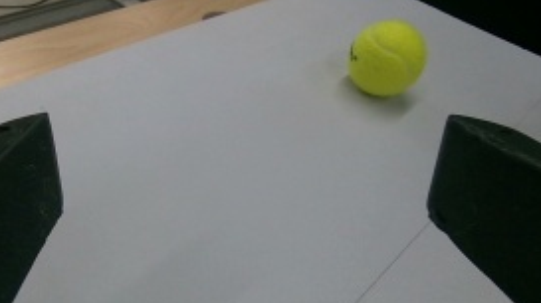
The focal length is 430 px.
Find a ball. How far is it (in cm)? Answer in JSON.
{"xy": [387, 58], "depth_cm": 36.1}
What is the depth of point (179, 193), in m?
0.289
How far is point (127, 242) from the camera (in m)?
0.257
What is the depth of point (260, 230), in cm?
27.6
